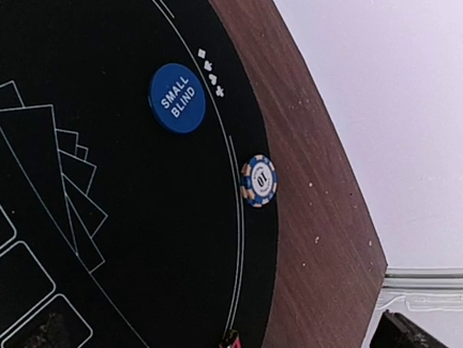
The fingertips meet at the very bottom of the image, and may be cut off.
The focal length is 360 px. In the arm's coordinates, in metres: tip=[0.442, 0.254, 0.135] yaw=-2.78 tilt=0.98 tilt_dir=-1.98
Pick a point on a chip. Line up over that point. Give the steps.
Chip: at (259, 176)
Where the gripper would land: (63, 287)
Error right in the picture ~ 0.158 m
Error up in the picture ~ 0.075 m
Picture right, in the arm's axes = (cos(yaw), sin(yaw)) = (cos(-2.78), sin(-2.78)) = (-0.935, -0.354)
Picture up, in the arm's axes = (-sin(yaw), cos(yaw)) = (0.354, -0.935)
Move = error right * picture right + error up * picture up = 0.158 * (-0.935, -0.354) + 0.075 * (0.354, -0.935) = (-0.121, -0.126) m
New position = tip + move = (0.442, 0.254) + (-0.121, -0.126) = (0.321, 0.128) m
Distance to move = sqrt((-0.121)**2 + (-0.126)**2) = 0.175 m
Already lined up (within 0.02 m)? 0.175 >= 0.02, so no
